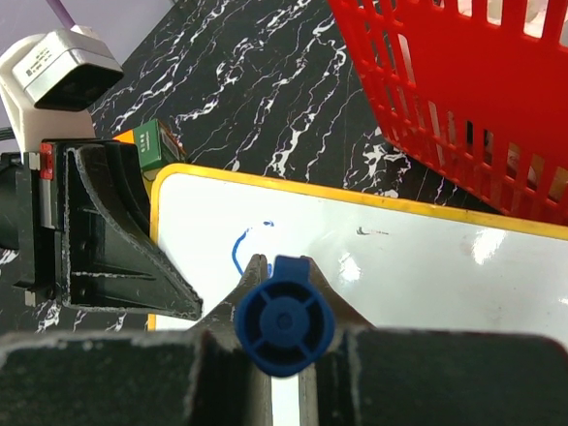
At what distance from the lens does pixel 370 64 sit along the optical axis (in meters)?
0.283

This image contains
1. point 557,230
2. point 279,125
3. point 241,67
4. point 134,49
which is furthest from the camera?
point 134,49

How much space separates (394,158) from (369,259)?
0.215 meters

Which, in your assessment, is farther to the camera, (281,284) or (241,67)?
(241,67)

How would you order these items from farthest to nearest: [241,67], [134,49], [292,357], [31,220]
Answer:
1. [134,49]
2. [241,67]
3. [31,220]
4. [292,357]

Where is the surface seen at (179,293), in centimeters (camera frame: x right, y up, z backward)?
(-6.3, -4.9, -23.1)

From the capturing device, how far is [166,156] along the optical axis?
15.94 inches

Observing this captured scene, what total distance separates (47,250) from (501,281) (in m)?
0.244

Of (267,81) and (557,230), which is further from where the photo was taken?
(267,81)

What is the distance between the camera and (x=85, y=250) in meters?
0.229

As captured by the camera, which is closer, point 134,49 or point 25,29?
point 25,29

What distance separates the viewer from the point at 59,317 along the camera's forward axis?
1.384ft

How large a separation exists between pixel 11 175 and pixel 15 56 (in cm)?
7.2

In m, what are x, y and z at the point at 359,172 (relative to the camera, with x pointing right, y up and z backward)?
(0.076, 0.041, -0.384)

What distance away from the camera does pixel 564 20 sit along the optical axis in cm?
14.8

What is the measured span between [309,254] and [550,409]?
0.173 m

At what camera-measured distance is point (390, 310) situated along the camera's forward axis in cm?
19.0

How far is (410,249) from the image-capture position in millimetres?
181

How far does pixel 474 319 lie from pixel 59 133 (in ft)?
0.824

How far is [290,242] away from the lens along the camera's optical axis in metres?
0.207

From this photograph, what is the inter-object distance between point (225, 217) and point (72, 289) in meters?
0.103

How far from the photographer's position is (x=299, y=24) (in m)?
0.541

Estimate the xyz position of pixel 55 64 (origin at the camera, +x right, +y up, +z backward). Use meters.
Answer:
(-0.122, 0.079, -0.203)
